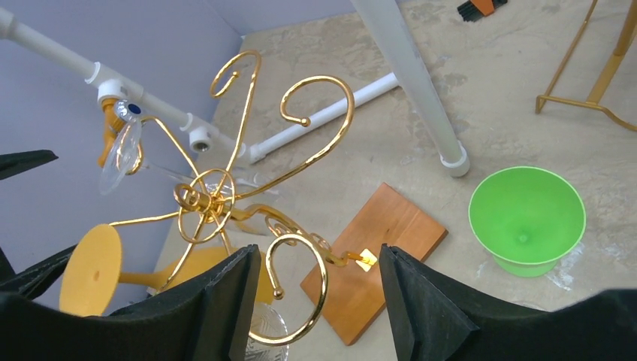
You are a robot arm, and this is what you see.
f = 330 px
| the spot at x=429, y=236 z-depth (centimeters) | 44.3 |
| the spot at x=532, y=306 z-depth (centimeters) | 37.3 |
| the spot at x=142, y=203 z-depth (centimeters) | 73.6 |
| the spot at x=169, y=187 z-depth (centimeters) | 78.0 |
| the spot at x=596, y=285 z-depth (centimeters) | 35.1 |
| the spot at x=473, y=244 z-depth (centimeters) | 42.7 |
